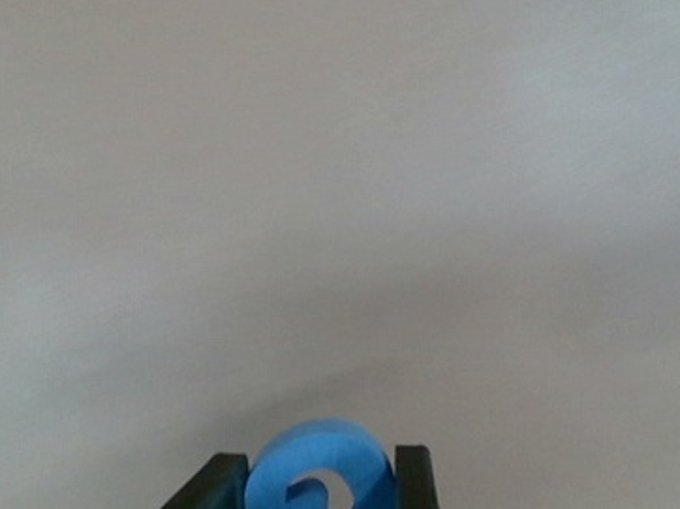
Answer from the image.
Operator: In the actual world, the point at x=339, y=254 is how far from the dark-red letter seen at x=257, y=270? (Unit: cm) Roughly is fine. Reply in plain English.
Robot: I can't tell, because I don't see any dark-red letter.
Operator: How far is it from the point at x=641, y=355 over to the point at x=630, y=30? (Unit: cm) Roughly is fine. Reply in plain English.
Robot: Straight line: 11 cm.
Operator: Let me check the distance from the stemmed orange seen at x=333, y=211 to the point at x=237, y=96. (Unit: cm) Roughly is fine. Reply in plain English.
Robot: I can't answer that: there isn't a stemmed orange in the photo.
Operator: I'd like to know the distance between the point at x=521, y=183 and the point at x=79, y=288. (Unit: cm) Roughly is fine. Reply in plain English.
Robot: 18 cm
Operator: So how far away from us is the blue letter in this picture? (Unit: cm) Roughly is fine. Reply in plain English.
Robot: That's 16 cm.
